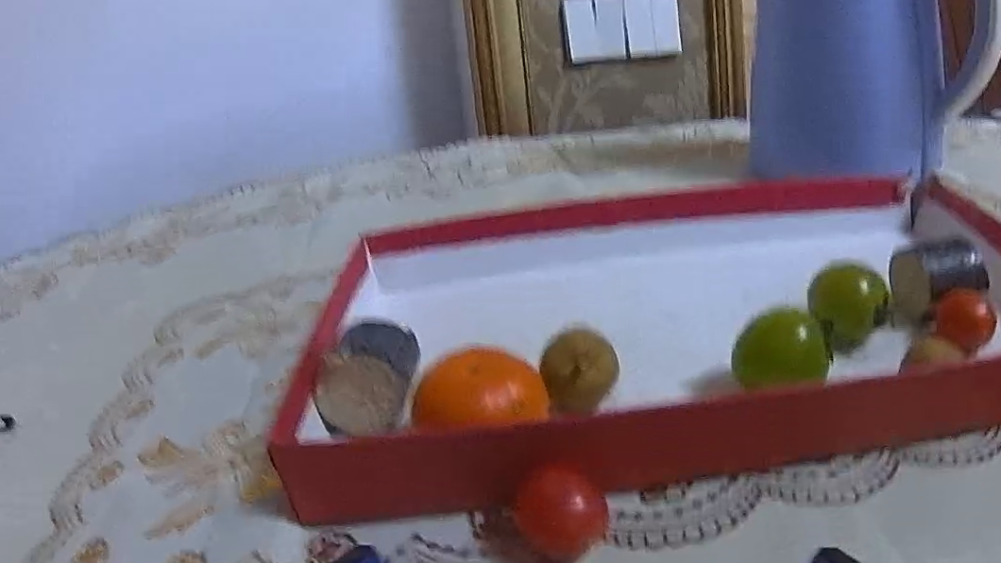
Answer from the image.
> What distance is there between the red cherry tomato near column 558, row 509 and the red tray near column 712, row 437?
2.0 in
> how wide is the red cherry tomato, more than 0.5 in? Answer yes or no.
yes
